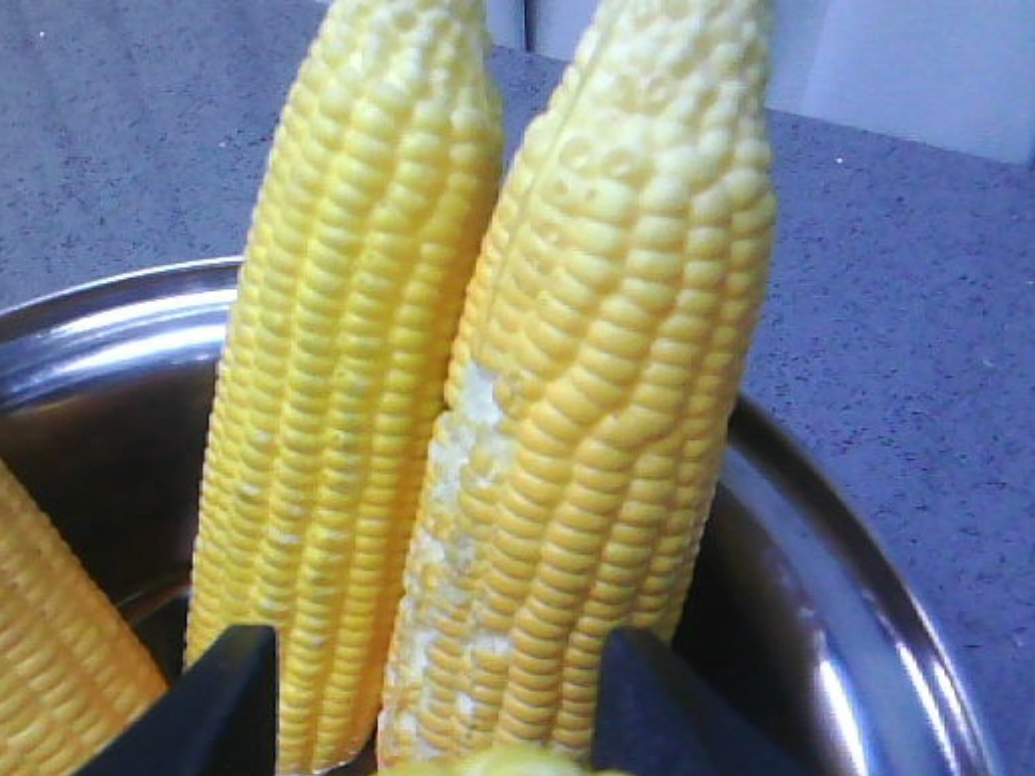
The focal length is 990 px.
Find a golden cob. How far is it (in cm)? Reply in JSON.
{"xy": [615, 290], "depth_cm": 13.9}
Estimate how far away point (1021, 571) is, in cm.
32.2
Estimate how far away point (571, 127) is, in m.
0.137
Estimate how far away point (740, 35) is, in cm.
13.1
